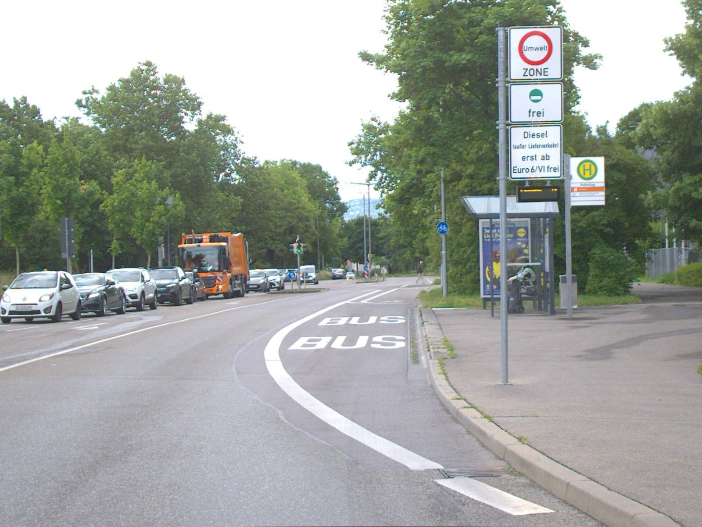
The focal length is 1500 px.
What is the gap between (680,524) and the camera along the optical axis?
779cm

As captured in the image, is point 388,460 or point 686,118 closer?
point 388,460

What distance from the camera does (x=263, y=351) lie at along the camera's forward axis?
24.4 meters

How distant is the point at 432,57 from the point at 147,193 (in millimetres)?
37567

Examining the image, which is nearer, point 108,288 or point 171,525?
point 171,525

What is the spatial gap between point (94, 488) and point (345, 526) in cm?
226

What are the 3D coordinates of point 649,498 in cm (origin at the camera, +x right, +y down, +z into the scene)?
(172, 135, 867)

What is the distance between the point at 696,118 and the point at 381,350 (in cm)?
2221

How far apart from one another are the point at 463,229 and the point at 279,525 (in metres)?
41.1

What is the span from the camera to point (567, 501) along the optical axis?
9.06 meters

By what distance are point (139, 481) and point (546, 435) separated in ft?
10.8

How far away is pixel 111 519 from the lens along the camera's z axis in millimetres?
9022

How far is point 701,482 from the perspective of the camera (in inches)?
371

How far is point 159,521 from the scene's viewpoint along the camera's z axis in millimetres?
8857

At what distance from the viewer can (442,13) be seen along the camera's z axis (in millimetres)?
40615

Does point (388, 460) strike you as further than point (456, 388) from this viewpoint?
No

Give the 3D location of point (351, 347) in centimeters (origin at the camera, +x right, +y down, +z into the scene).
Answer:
(1, 141, 2552)

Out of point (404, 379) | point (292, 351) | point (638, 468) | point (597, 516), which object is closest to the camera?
point (597, 516)

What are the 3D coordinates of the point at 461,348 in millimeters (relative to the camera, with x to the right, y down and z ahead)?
(1648, 1255, 22452)

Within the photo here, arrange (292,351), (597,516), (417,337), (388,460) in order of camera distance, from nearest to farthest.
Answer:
(597,516), (388,460), (292,351), (417,337)

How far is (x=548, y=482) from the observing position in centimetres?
966

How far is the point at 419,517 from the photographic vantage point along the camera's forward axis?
353 inches

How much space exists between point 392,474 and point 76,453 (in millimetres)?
2803
